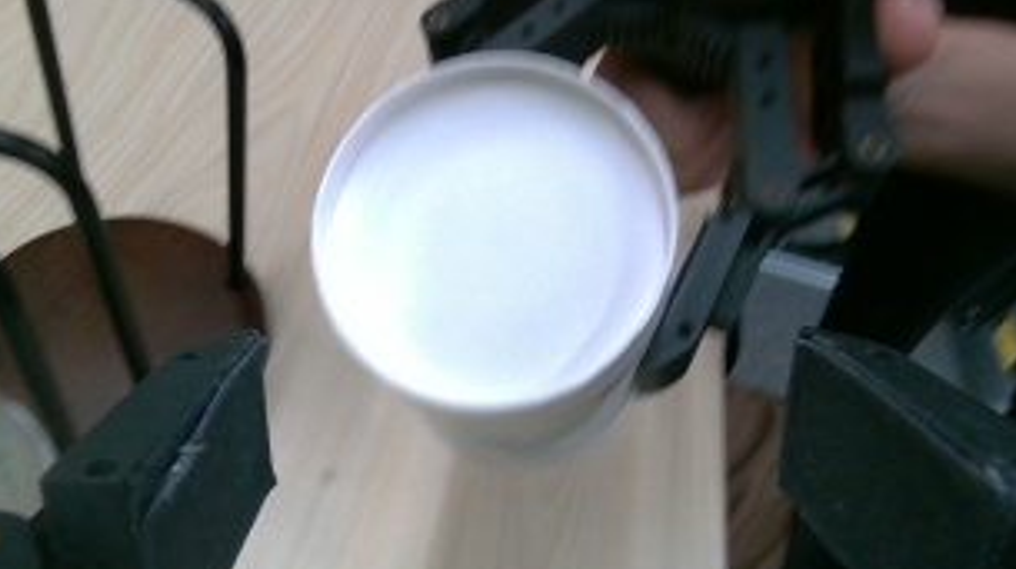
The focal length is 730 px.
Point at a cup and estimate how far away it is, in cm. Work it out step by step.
Position in the image: (494, 247)
Edges: (321, 185), (660, 305)
Span in the image = √((660 - 321)² + (305 - 185)²) = 360 px
Real span ≈ 5.4 cm
Depth = focal length · real span / span in the image = 730 · 5.4 / 360 = 11.0 cm
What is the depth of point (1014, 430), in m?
0.069
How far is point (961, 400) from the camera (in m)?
0.075
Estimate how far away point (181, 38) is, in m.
0.406
